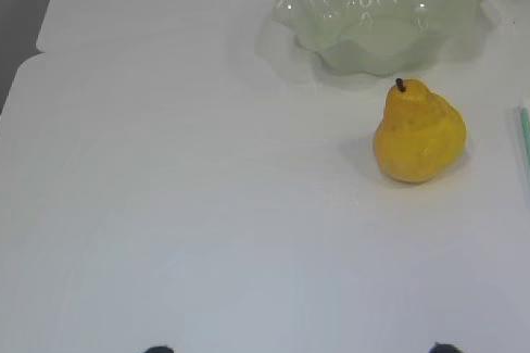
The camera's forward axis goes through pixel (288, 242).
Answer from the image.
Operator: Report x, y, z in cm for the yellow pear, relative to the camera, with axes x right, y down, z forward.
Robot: (10.0, -8.3, 41.4)
